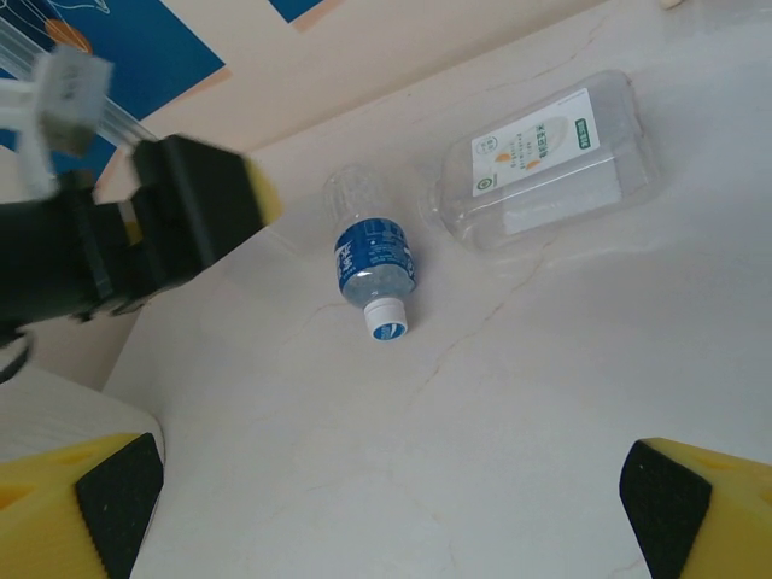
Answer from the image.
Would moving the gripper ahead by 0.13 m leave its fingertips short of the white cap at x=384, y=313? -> Yes
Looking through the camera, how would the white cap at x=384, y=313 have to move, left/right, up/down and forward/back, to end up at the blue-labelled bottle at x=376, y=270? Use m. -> 0.005 m to the left; 0.032 m up; 0.006 m forward
